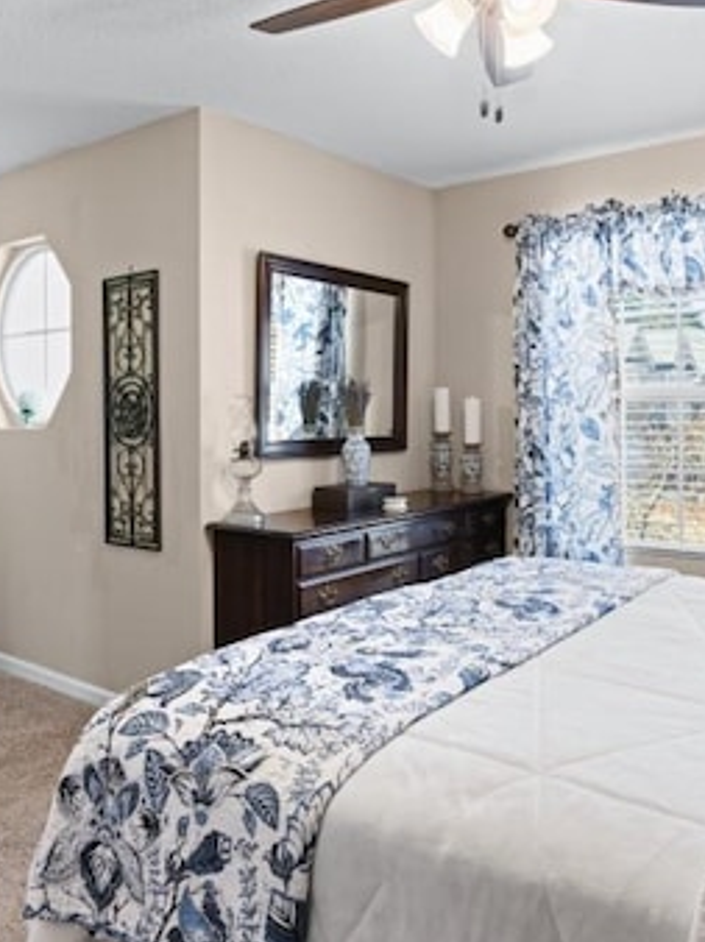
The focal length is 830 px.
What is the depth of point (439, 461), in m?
4.30
